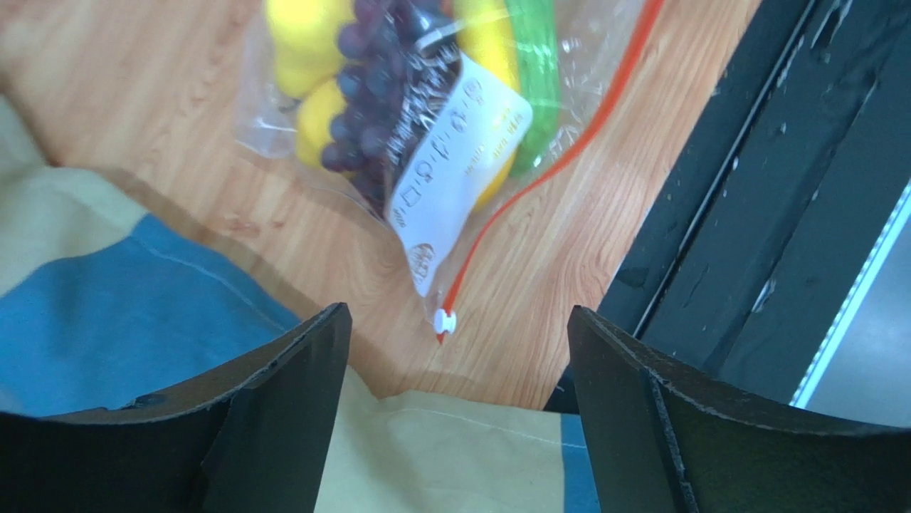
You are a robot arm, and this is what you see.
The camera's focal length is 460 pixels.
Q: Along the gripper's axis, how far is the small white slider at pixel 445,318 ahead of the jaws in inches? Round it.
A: About 3 inches, forward only.
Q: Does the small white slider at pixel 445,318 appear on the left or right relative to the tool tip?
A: It's left for the small white slider at pixel 445,318.
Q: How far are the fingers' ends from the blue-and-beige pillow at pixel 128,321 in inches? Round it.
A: It measures 9 inches.
